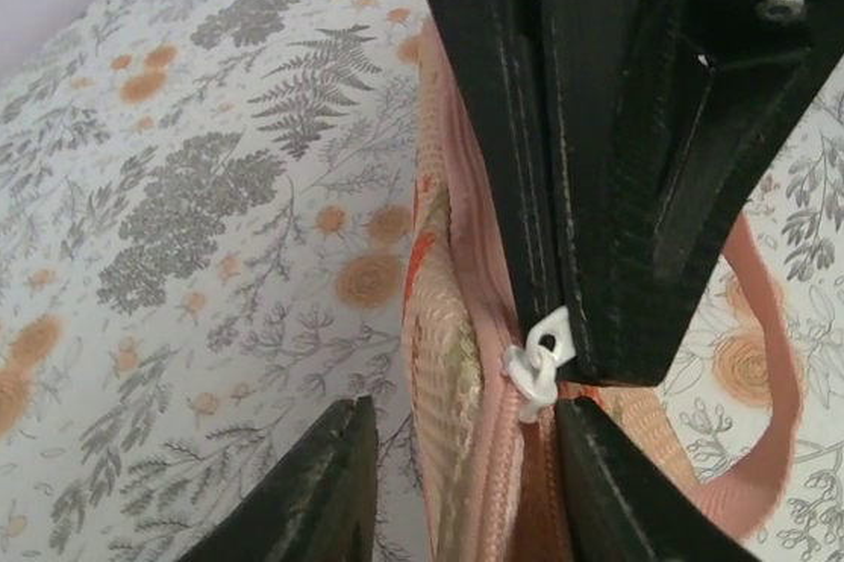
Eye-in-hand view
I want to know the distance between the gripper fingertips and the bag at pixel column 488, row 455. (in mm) 5
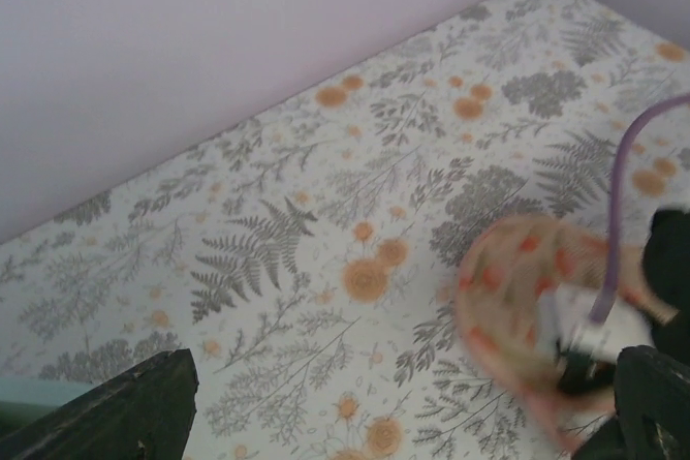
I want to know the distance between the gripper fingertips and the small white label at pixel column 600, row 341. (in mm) 228
